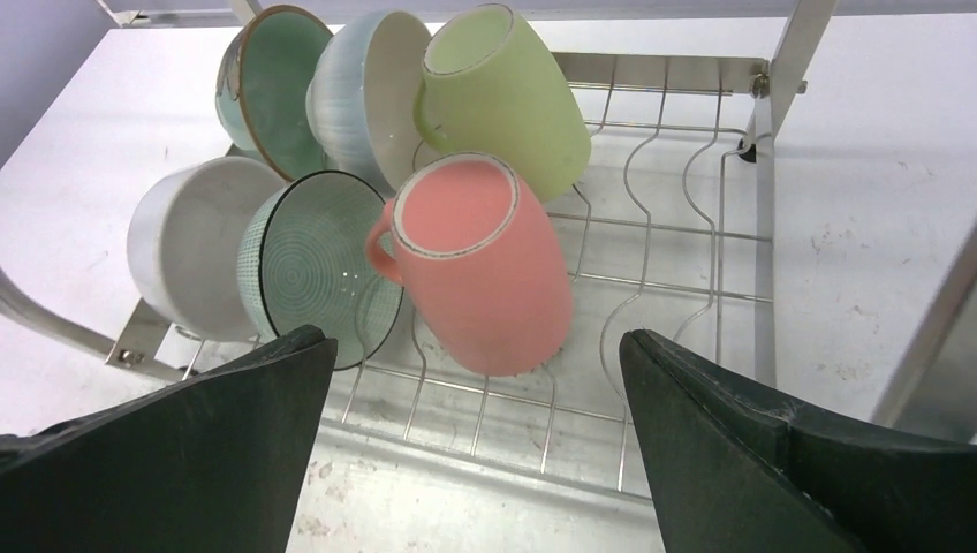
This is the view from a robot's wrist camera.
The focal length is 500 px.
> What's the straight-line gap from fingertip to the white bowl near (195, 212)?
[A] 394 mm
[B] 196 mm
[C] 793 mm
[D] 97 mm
B
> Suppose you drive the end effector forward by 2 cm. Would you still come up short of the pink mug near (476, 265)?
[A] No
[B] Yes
B
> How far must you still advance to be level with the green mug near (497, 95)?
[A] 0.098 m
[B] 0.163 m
B
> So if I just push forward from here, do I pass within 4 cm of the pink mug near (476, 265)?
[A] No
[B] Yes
B
